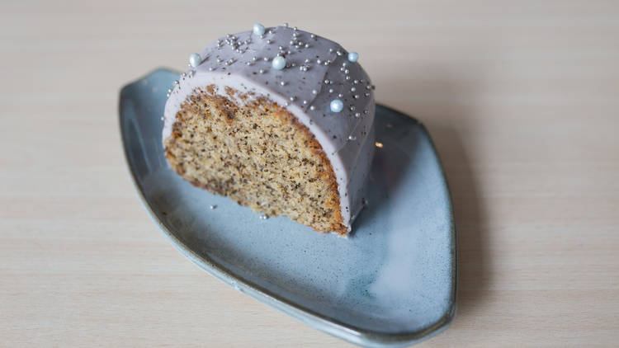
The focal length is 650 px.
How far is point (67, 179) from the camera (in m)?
0.310
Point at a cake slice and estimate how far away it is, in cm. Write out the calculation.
Location: (275, 125)
Edges: (181, 77), (367, 173)
Apparent size = √((367 - 181)² + (173 - 77)²) = 209 px
Physical size ≈ 8.5 cm
Distance from the camera = focal length · physical size / apparent size = 650 · 8.5 / 209 = 26.4 cm
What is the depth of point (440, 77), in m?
0.369
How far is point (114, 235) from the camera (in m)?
0.283
